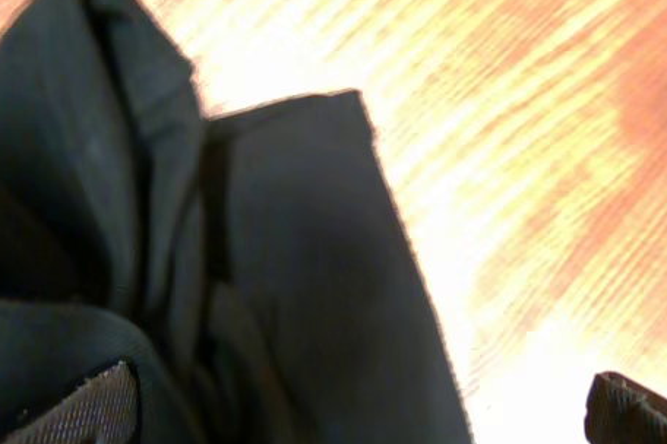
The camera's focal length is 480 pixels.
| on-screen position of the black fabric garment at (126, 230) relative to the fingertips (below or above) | above |
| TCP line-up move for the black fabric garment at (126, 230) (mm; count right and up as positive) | (-75, +4) |
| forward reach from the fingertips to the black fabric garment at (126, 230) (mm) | 62 |
